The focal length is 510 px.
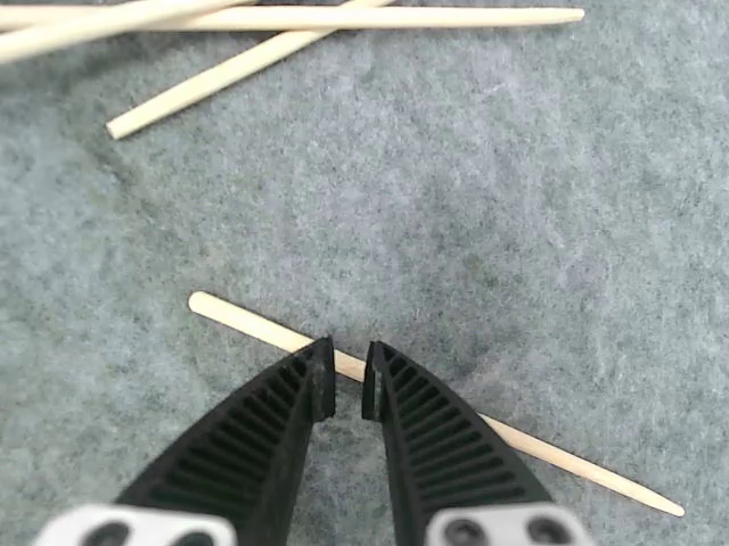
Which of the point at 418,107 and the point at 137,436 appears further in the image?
the point at 418,107

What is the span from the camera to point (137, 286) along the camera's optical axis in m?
0.13

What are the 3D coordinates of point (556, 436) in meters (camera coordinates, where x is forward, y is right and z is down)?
(0.176, 0.062, 0.056)

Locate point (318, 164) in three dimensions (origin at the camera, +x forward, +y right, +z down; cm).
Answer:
(15.4, -1.7, -3.3)

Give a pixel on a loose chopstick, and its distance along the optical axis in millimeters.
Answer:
(251,323), 140 millimeters

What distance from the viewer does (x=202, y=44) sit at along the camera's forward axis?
0.14 m

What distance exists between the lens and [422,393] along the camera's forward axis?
11.2 centimetres

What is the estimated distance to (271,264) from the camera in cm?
14.6

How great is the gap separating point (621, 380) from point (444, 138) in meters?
0.11

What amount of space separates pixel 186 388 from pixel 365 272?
5.9 centimetres

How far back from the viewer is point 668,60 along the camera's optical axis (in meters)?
0.22

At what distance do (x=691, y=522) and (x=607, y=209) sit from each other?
12.4 centimetres

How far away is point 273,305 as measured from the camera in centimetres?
14.5

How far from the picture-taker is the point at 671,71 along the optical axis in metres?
0.22

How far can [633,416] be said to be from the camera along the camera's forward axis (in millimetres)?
190

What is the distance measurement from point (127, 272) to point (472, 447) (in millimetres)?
94

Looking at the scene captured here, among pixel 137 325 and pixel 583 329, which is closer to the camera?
pixel 137 325
